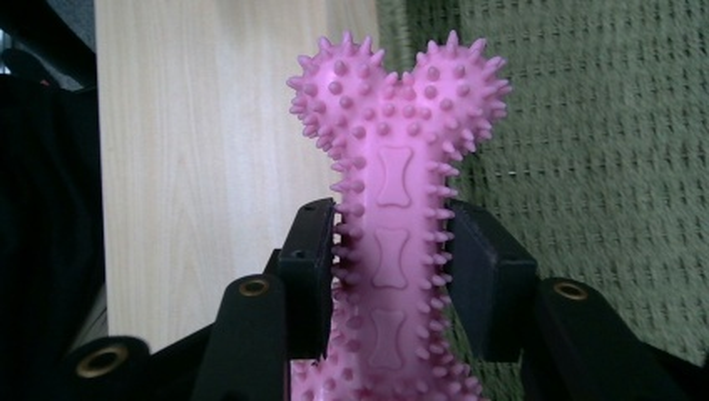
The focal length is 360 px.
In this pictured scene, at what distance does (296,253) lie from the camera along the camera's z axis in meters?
0.07

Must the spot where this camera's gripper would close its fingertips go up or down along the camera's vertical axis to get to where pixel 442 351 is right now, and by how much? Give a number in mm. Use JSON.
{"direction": "down", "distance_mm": 26}

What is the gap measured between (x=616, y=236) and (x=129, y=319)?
1.186 feet

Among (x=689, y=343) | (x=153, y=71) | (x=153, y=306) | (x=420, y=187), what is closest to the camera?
(x=420, y=187)

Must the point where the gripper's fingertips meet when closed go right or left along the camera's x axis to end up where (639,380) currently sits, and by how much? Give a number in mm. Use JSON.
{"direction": "right", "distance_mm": 27}

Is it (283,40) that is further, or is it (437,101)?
(283,40)

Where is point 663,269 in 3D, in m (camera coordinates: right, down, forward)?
(0.205, 0.046, 0.240)

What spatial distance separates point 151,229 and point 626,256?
1.141ft

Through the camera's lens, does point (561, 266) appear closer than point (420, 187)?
No

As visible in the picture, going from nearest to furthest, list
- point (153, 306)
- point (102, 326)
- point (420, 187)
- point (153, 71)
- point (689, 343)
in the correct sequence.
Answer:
point (420, 187)
point (689, 343)
point (153, 306)
point (153, 71)
point (102, 326)

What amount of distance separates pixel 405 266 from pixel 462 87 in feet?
0.13

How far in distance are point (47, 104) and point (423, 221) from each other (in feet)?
1.56

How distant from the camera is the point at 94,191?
0.37 meters

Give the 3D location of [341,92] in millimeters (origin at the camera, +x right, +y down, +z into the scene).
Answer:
(-3, -24, 80)

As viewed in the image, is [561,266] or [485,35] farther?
[485,35]

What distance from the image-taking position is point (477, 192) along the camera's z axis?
259mm

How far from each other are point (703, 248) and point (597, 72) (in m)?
0.14

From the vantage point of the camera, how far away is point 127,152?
0.981 feet

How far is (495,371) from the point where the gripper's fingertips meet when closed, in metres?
0.19

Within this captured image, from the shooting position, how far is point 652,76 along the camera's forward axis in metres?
0.26

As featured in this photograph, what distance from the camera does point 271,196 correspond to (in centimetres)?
28.0

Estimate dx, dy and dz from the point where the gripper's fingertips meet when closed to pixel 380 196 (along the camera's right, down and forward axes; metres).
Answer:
(-0.003, -0.007, -0.034)

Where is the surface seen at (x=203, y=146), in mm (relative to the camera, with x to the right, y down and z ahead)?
(-121, -44, 292)

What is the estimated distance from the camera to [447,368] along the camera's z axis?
7.8 cm

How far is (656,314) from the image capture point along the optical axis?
0.775 feet

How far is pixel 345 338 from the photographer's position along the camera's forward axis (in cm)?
8.0

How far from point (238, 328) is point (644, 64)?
0.32m
